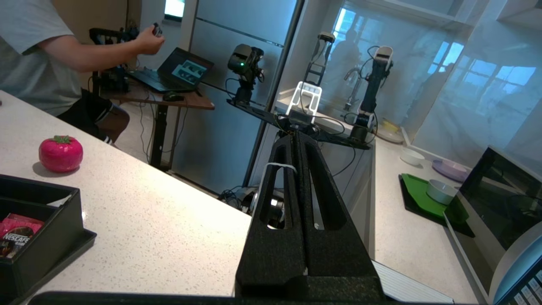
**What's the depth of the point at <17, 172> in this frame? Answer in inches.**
21.5 in

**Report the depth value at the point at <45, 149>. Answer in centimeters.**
54.4 cm

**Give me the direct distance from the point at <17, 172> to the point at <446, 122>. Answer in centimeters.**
165.9 cm

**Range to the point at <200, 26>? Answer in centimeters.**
167.5 cm

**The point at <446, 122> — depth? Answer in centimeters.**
140.2 cm

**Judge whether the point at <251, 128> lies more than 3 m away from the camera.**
no

